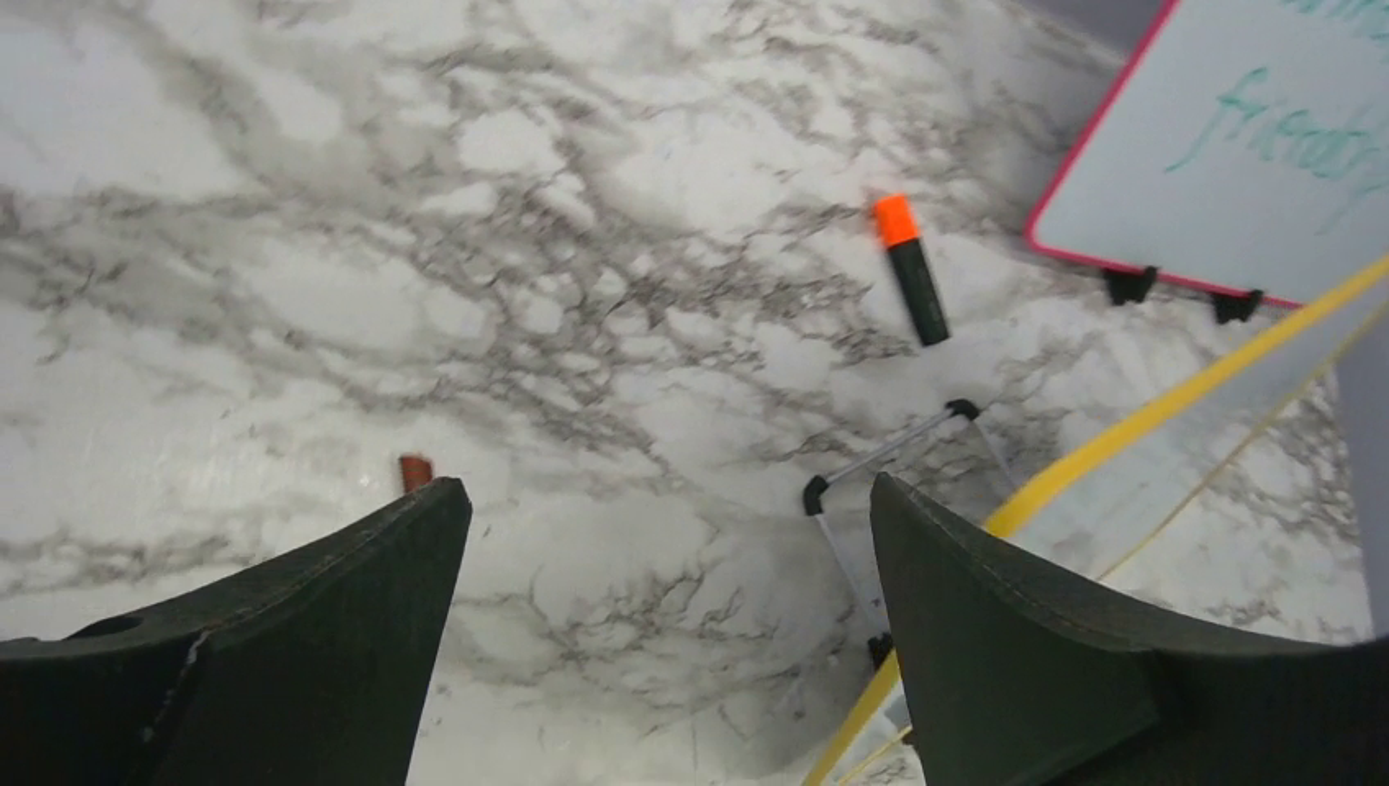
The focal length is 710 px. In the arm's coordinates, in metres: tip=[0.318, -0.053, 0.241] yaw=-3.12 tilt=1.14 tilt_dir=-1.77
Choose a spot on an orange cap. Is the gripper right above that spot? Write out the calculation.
Orange cap: at (895, 220)
Spot straight below the gripper: (490, 531)
Error right in the picture ≈ 0.252 m
Error up in the picture ≈ 0.209 m
Picture right, in the arm's axes = (cos(yaw), sin(yaw)) = (cos(-3.12), sin(-3.12)) = (-1.000, -0.022)
Picture up, in the arm's axes = (-sin(yaw), cos(yaw)) = (0.022, -1.000)
Move = error right · picture right + error up · picture up = 0.252 · (-1.000, -0.022) + 0.209 · (0.022, -1.000) = (-0.247, -0.215) m
New position = tip + move = (0.318, -0.053) + (-0.247, -0.215) = (0.071, -0.268) m
Distance to move = √((-0.247)² + (-0.215)²) = 0.327 m
Lined up (within 0.02 m)? 0.327 ≥ 0.02, so no
